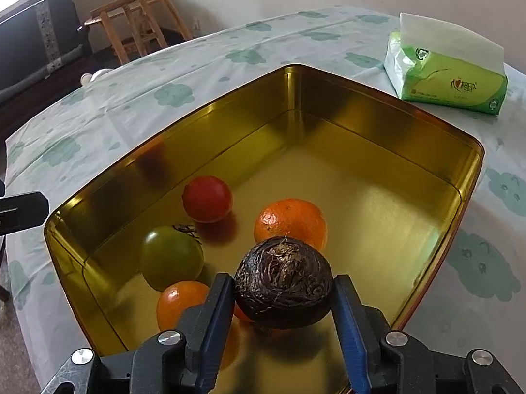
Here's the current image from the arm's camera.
Query: What is the distance between the green tomato located at x=171, y=255 and the dark brown fruit located at x=283, y=281, measured point to point in cm? Digits only.
Result: 7.0
Query: What's the minimum gripper opening that fits around the dark brown fruit located at x=283, y=281 in cm? Digits only.
Result: 3.7
Query: Which would the camera see as farther away: the green tissue pack located at x=442, y=63 or the dark brown fruit located at x=283, y=281?
Result: green tissue pack
